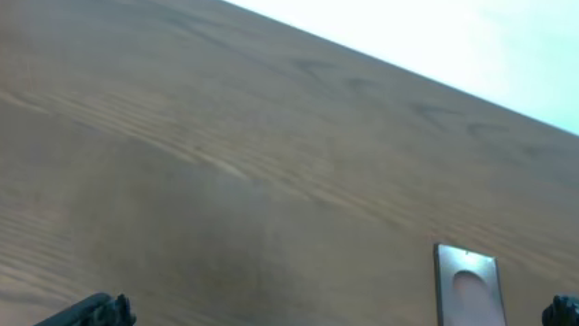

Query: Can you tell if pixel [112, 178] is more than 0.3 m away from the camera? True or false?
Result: true
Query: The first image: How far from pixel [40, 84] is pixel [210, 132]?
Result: 0.190 m
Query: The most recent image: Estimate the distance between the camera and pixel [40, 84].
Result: 0.523 m
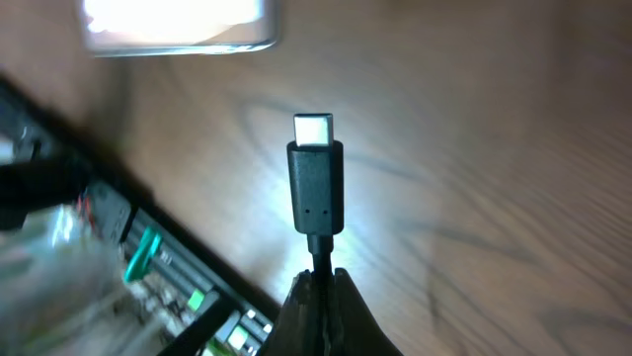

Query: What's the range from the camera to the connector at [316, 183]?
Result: 0.085 m
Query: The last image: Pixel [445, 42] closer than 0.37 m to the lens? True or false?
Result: true
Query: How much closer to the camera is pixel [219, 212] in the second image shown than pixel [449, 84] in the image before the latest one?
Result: 0.403 m
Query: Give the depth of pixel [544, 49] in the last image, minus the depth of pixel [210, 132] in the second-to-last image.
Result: -0.315 m
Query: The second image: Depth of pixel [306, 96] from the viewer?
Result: 0.290 m
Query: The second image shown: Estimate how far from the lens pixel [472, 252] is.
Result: 0.268 m
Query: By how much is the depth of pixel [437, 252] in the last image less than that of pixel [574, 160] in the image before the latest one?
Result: 0.428 m
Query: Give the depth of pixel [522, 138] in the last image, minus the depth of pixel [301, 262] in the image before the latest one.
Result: -0.211 m
